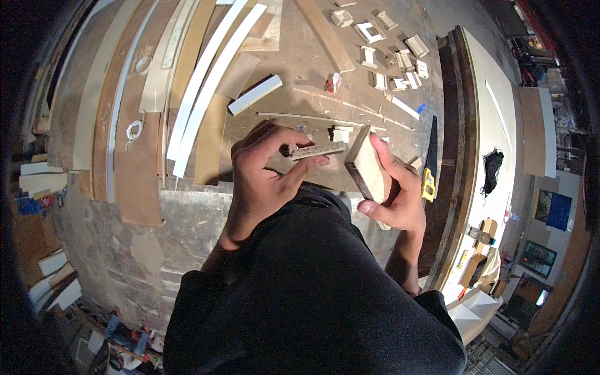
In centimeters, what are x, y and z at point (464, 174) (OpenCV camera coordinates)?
(107.4, -8.2, 96.5)

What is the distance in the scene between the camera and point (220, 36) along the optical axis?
1.534 ft

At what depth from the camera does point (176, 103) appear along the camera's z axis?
495 mm

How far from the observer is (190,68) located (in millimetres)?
479

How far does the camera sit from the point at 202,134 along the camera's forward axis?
55.3 centimetres

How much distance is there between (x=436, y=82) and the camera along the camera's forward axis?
685 mm

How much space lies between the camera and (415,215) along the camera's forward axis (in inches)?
9.53

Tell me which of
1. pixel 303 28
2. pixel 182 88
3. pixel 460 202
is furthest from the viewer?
pixel 460 202

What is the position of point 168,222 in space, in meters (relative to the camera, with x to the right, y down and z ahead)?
(-0.980, 0.256, 1.131)

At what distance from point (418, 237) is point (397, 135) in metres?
0.542

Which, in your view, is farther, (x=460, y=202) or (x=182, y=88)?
(x=460, y=202)

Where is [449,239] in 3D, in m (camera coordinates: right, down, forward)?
(1.008, 0.367, 1.021)

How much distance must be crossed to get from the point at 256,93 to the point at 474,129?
129.9 centimetres

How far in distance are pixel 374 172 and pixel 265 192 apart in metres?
0.133

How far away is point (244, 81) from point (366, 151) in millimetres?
530

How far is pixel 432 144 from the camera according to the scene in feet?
2.381

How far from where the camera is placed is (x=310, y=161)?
0.213m

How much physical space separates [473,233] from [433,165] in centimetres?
79.7

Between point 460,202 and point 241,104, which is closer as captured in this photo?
point 241,104

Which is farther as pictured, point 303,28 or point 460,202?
point 460,202

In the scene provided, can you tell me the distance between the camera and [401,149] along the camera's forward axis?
697mm

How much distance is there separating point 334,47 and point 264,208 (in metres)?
0.671

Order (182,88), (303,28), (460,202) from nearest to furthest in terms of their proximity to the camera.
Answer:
(182,88) → (303,28) → (460,202)
